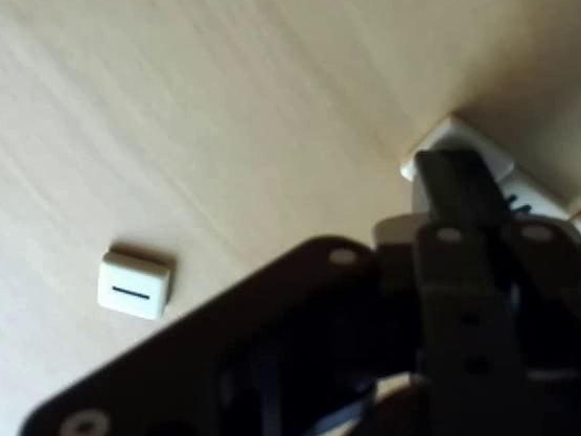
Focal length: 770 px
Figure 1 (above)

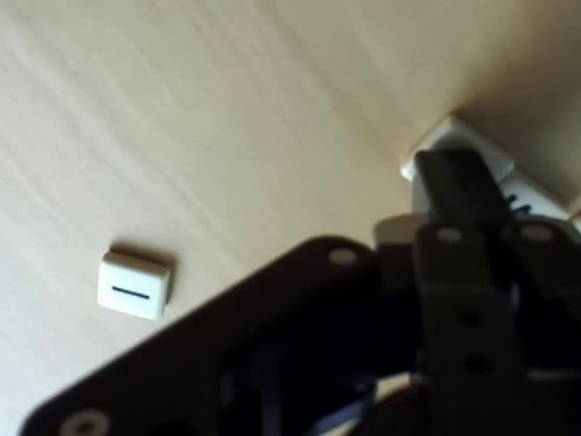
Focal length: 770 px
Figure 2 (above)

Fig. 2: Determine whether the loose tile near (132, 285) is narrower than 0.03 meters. Yes.
